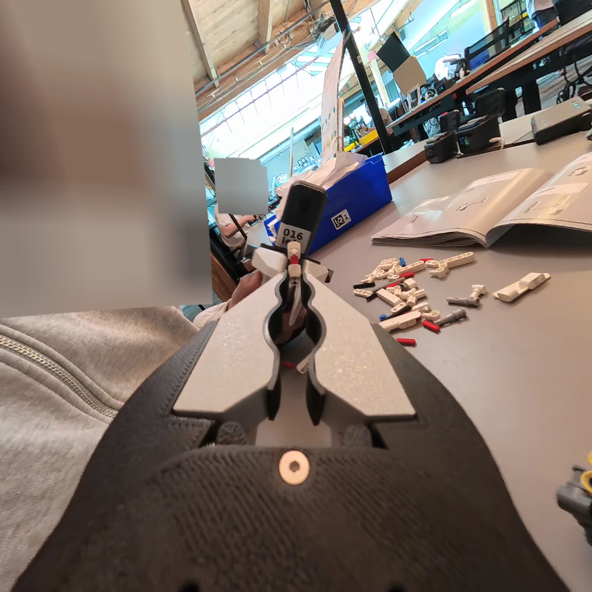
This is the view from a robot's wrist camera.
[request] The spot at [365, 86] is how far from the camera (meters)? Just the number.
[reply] 1.347
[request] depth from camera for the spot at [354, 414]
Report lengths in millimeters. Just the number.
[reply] 65
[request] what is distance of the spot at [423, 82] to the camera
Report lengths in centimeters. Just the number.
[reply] 215.9
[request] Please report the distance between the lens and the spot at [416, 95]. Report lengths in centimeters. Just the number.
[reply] 232.1
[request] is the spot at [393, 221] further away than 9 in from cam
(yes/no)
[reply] yes
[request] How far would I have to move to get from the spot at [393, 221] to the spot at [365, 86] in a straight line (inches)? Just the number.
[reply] 53.1
